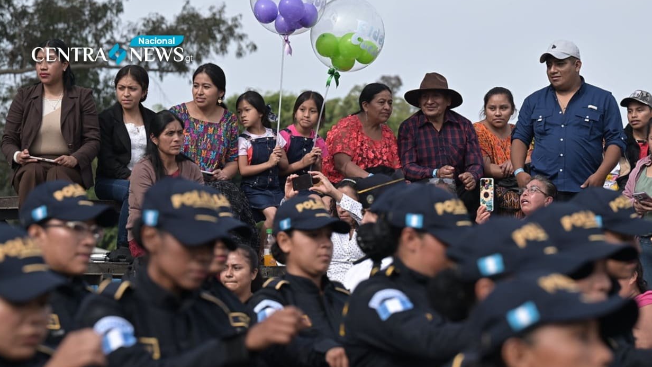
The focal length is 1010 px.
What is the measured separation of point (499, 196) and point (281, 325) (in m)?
6.88

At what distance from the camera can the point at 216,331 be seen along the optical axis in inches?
193

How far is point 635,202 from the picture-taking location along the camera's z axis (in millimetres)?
9539

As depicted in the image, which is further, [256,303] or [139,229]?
[256,303]

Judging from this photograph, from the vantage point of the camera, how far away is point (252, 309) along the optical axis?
602 cm

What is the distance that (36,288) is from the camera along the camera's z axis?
4036 millimetres

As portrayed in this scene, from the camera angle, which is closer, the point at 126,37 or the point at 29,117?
the point at 29,117

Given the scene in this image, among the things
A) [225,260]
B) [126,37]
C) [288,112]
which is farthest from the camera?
[288,112]

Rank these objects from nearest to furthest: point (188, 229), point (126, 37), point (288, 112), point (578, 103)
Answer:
point (188, 229) < point (578, 103) < point (126, 37) < point (288, 112)

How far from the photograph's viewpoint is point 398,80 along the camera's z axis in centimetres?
5244

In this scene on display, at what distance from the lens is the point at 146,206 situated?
190 inches

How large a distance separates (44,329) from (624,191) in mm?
7242

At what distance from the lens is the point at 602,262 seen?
4730 millimetres

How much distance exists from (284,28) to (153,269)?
22.7 feet

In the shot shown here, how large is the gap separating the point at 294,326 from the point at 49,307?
5.08ft

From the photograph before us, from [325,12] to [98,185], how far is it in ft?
10.4

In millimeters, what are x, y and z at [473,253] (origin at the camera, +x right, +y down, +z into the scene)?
(625, 295, 4277)

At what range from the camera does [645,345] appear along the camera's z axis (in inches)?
262

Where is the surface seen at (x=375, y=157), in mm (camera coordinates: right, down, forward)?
(536, -281, 10975)

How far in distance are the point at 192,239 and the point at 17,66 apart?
2127 cm

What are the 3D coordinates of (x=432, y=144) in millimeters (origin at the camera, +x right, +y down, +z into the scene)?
(1149, -424, 10964)

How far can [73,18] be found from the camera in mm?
24452

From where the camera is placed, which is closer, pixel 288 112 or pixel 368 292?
pixel 368 292
